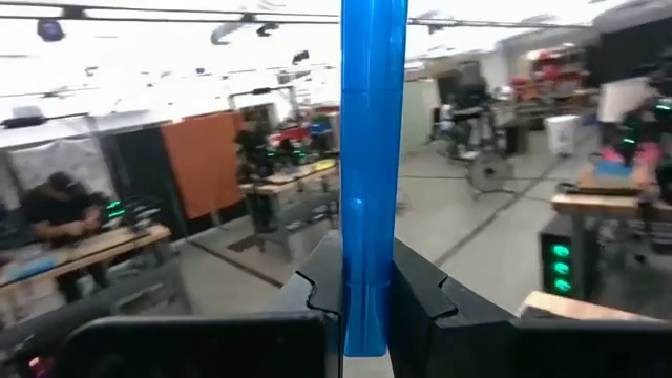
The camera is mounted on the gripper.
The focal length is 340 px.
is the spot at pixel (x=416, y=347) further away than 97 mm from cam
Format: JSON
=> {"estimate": false}
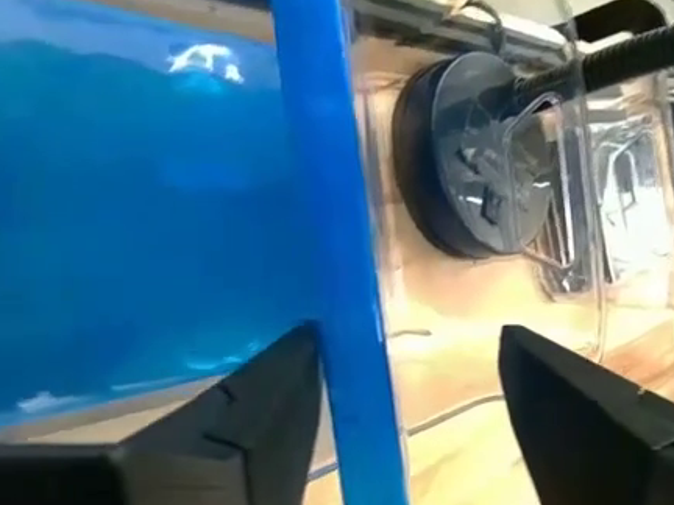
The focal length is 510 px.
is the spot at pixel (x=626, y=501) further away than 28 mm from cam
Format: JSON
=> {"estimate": true}
